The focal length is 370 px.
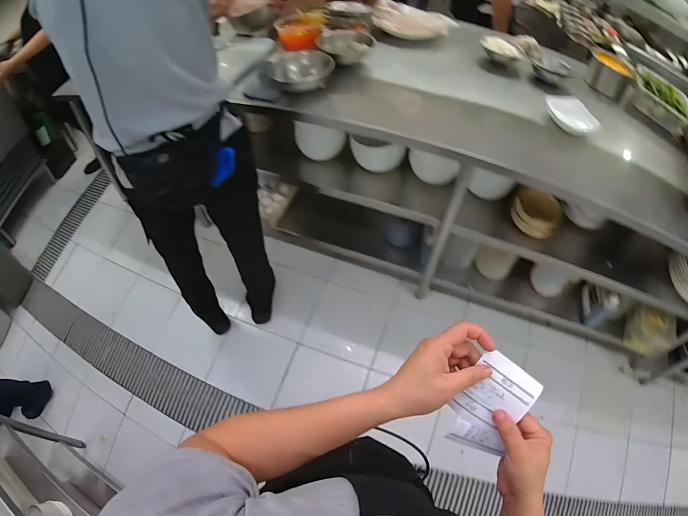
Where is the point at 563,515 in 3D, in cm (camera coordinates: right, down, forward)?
(86.7, 106.2, 105.3)

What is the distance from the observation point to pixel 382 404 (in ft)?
1.060

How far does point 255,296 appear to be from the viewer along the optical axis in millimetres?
1445

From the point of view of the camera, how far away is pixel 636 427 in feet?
3.871

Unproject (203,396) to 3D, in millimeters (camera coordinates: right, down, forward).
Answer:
(-608, 563, 1413)

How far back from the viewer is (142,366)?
56.42 inches

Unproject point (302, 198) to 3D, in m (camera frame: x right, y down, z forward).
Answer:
(-0.223, -0.313, 1.939)

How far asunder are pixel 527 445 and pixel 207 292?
1.305 meters

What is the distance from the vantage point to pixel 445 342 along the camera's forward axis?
1.099ft

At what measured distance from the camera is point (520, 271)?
1.353 meters

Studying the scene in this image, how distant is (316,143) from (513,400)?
1.073 meters

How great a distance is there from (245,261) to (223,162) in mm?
536

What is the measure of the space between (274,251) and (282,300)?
0.778ft

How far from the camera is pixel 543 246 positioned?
1161 mm

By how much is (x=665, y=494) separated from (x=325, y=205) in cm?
225.7

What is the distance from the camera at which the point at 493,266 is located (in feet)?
4.400

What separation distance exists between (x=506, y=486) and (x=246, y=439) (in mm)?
276

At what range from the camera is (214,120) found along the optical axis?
2.470ft
